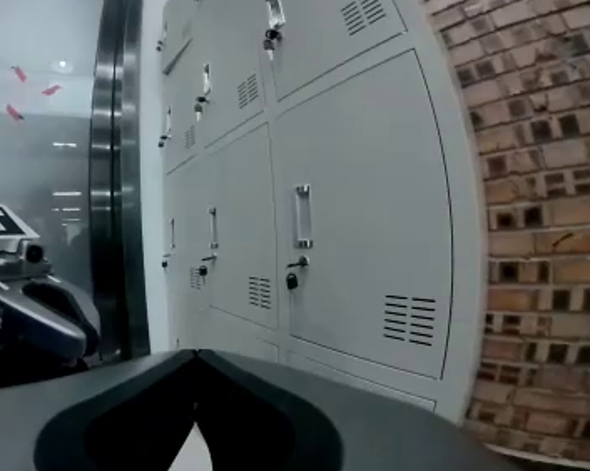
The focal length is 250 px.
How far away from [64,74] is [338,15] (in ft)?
3.87

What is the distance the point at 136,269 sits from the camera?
777 millimetres

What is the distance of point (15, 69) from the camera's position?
20.63 inches

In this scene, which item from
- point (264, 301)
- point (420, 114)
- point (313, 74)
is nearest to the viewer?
point (420, 114)

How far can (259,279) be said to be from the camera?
519 millimetres

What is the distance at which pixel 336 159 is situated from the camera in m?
0.40

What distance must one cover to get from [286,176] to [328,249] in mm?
155

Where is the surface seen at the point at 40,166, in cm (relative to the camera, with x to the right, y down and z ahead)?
(-97.9, -29.6, 64.3)

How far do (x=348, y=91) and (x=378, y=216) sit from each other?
19.4 centimetres

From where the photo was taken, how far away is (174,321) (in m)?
0.82

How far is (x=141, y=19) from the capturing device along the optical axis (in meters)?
0.79

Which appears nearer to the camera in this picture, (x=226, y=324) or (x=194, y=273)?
(x=226, y=324)

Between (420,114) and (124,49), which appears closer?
(420,114)

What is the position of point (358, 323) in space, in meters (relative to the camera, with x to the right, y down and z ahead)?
(0.098, 0.128, 0.381)

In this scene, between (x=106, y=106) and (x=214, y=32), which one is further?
(x=106, y=106)

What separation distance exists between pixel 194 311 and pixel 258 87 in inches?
25.32

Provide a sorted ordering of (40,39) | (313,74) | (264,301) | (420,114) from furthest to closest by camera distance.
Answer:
(40,39), (264,301), (313,74), (420,114)

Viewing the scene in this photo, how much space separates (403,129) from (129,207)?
0.86 m

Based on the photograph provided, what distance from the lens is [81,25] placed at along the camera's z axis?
0.72 m

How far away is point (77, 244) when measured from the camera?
2.460 feet

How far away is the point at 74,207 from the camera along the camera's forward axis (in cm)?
74.4

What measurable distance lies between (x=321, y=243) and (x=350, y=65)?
0.925 feet

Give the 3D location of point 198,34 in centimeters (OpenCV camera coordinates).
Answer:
(-26.5, -67.1, 65.7)
